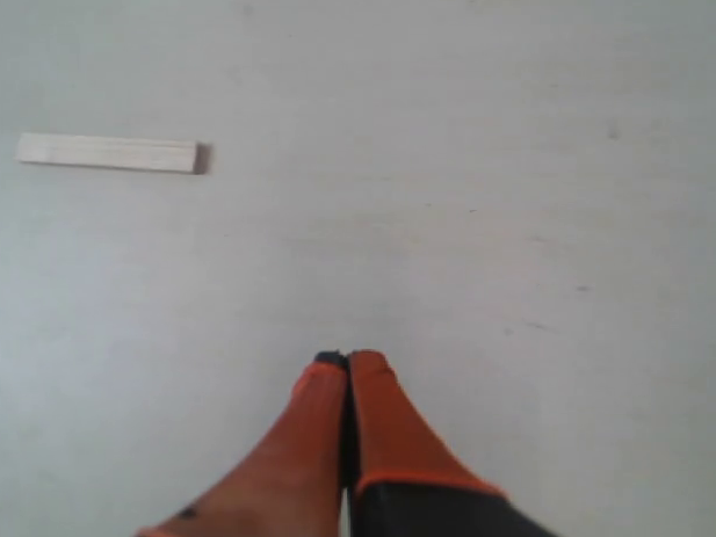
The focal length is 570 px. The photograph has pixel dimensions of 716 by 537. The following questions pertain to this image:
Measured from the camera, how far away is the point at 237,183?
0.302 meters

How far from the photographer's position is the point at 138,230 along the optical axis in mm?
307

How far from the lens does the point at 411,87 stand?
0.967 feet

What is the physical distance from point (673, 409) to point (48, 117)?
0.355 meters

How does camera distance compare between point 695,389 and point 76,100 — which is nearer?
point 695,389

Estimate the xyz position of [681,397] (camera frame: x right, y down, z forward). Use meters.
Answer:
(0.139, 0.055, 0.252)

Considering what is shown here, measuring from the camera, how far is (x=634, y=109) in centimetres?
27.4

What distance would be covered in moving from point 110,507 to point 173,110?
0.208m

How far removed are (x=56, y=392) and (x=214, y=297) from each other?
0.096 meters

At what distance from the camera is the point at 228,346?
290 millimetres

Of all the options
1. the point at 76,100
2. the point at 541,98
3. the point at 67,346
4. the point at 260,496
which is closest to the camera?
the point at 260,496

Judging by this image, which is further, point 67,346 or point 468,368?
point 67,346

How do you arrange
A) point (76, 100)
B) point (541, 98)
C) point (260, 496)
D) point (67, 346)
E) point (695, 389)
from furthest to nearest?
point (76, 100)
point (67, 346)
point (541, 98)
point (695, 389)
point (260, 496)

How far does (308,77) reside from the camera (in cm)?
30.6

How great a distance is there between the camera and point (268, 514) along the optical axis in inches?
2.54

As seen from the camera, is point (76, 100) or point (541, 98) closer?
point (541, 98)

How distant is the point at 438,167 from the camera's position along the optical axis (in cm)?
28.5

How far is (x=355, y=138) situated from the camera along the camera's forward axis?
29.5 cm

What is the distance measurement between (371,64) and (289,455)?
26.0 centimetres

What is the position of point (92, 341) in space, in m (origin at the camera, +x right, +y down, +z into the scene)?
(-0.139, 0.038, 0.302)

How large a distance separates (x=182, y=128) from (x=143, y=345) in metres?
0.119

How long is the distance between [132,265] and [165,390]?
6.8cm

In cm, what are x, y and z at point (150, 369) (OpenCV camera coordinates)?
(-10.6, 5.1, 29.5)
